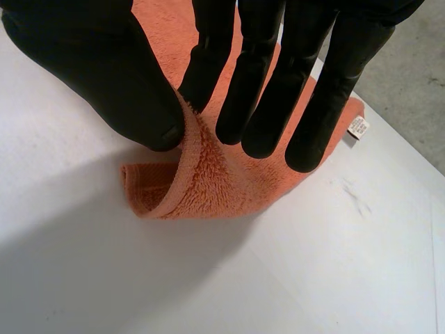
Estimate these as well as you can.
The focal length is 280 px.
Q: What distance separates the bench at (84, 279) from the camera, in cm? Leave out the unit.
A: 11.2
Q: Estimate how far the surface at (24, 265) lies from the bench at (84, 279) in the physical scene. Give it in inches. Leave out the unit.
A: 0.9
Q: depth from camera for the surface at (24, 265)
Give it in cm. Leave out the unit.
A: 10.7
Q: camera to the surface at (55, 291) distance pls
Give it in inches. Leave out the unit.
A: 4.1
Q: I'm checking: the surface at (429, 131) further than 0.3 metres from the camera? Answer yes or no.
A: yes
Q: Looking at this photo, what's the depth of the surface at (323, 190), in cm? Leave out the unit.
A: 25.7
